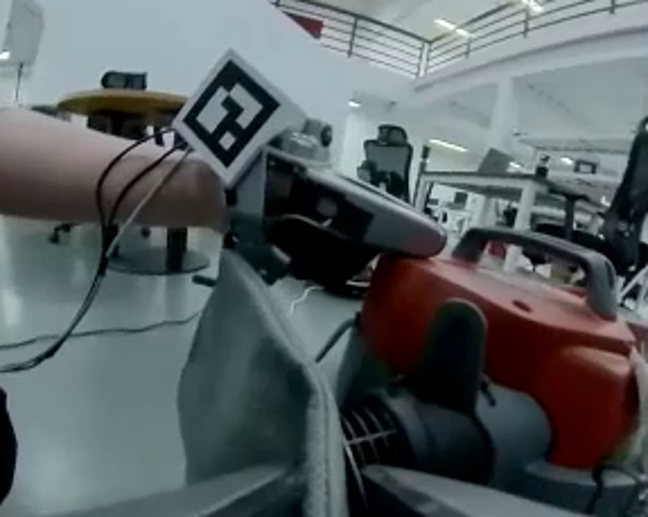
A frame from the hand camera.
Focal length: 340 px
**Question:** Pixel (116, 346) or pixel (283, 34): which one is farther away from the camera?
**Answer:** Pixel (283, 34) is the more distant one.

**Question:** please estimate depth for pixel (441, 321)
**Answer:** Roughly 14.4 cm.

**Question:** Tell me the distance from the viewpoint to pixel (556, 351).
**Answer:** About 15.0 cm.

